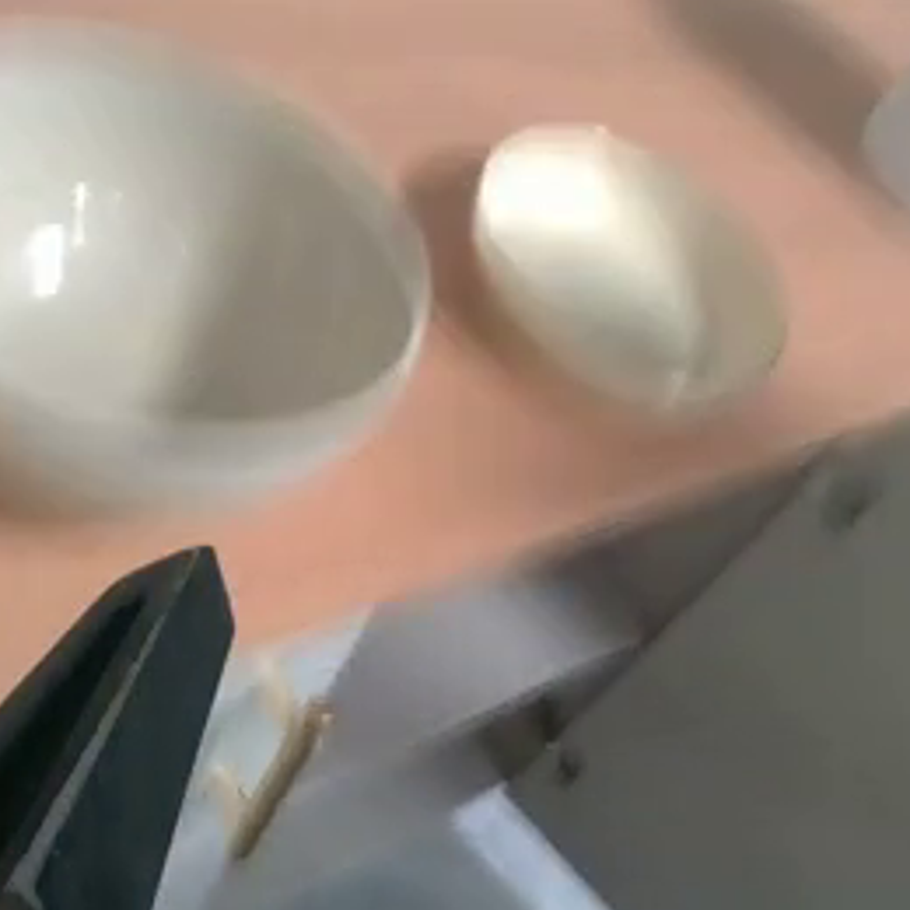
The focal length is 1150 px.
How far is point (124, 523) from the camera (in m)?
0.287
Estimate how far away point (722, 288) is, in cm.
48.2
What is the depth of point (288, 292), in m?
0.341
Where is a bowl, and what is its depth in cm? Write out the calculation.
Location: (624, 267)
Edges: (484, 167), (764, 377)
Span in pixels = √((764 − 484)² + (377 − 167)²) = 350 px
True span ≈ 13.3 cm
Distance = focal length × true span / span in pixels = 1150 × 13.3 / 350 = 43.7 cm
